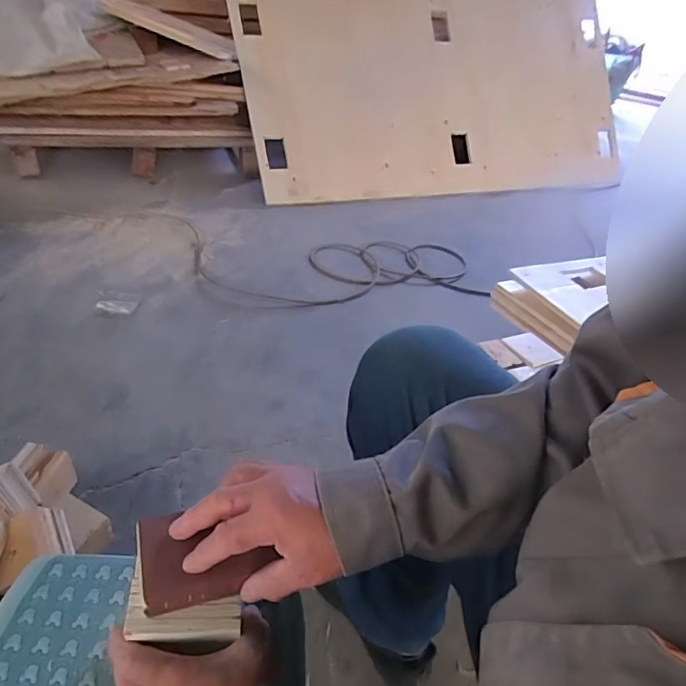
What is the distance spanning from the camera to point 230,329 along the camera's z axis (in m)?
1.306

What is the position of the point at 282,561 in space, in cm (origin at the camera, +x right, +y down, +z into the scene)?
(-4.6, 16.6, 34.6)

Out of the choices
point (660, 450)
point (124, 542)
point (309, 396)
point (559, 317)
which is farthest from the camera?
point (559, 317)

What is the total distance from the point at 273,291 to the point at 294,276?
12.1 centimetres

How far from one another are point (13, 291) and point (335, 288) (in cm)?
95.0

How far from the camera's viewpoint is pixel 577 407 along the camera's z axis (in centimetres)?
35.8

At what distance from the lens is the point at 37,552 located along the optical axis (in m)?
0.621

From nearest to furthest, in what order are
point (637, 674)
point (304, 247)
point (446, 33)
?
point (637, 674) < point (304, 247) < point (446, 33)

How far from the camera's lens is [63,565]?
1.503ft

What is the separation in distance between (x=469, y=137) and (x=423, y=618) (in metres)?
2.255

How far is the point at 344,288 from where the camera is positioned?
1559mm

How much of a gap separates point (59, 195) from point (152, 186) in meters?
0.393

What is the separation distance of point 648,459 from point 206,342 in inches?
44.45

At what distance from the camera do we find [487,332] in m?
1.479

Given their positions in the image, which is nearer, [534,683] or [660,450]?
[534,683]

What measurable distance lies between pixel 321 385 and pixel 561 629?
958 millimetres

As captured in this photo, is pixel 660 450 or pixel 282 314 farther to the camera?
pixel 282 314

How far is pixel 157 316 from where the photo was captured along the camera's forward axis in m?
1.305

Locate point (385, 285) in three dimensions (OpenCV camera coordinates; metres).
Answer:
(0.135, -0.185, 1.632)

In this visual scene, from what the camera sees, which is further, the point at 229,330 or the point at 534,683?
the point at 229,330

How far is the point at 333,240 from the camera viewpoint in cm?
179.2

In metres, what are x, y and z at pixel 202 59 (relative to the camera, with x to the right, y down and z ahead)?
(-0.539, -1.064, 1.871)

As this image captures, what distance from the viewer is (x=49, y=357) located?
114.5 centimetres
